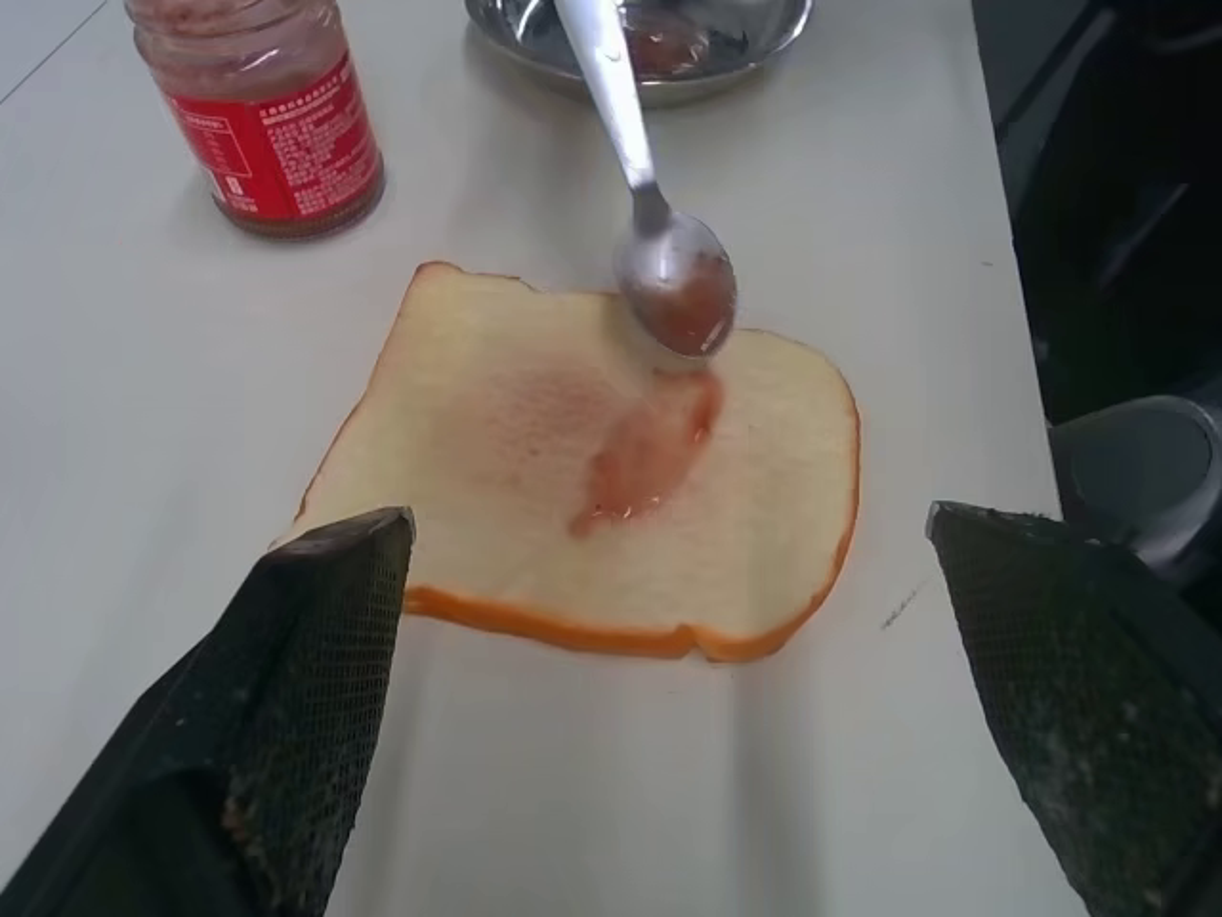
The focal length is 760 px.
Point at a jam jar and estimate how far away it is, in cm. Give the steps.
Pixel: (256, 77)
Edge pixels: (182, 129), (355, 79)
Apparent span = sqrt((355 - 182)**2 + (129 - 79)**2) = 180 px
True span ~ 5.2 cm
Depth = focal length * true span / apparent span = 760 * 5.2 / 180 = 22.0 cm
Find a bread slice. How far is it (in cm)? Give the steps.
Pixel: (510, 419)
Edge pixels: (350, 416), (850, 534)
Apparent span = sqrt((850 - 350)**2 + (534 - 416)**2) = 514 px
True span ~ 12.9 cm
Depth = focal length * true span / apparent span = 760 * 12.9 / 514 = 19.1 cm
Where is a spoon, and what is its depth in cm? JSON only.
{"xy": [673, 266], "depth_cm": 18.7}
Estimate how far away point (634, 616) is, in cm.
17.2
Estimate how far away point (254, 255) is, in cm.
24.3
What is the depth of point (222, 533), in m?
0.189
